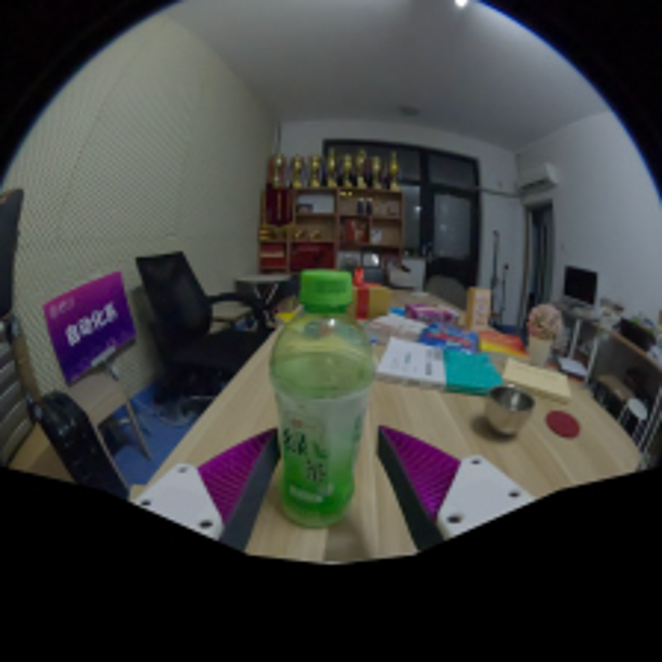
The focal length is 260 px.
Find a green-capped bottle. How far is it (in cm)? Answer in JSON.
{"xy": [323, 406], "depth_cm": 14.1}
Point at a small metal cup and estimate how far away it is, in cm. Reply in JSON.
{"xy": [509, 412], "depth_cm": 26.6}
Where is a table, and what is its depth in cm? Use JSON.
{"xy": [223, 415], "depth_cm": 33.9}
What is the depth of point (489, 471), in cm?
7.8
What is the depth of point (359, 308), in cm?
82.3
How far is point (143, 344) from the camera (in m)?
1.30
